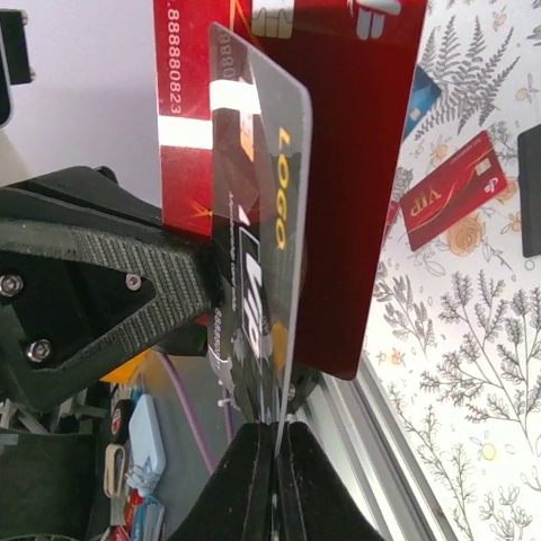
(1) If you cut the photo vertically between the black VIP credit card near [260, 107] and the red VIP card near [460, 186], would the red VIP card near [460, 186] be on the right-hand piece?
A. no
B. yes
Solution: B
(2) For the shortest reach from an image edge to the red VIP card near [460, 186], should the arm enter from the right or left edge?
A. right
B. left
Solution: A
